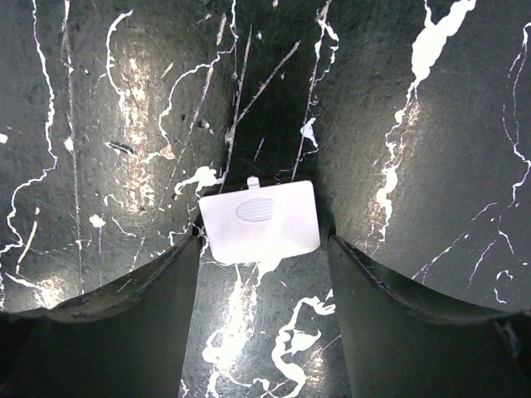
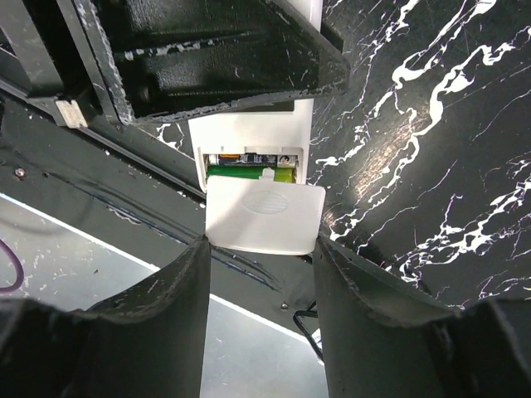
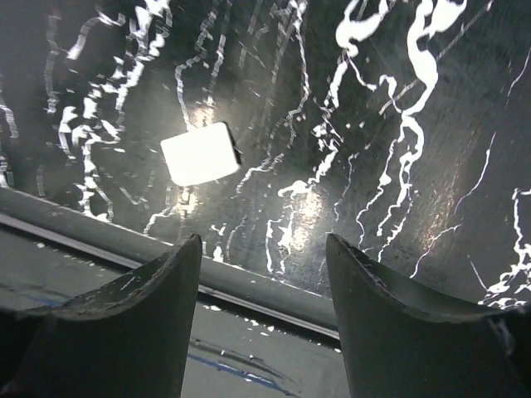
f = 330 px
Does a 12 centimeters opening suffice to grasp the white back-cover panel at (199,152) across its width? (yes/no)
yes

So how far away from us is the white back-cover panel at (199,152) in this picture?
Approximately 22.8 centimeters.

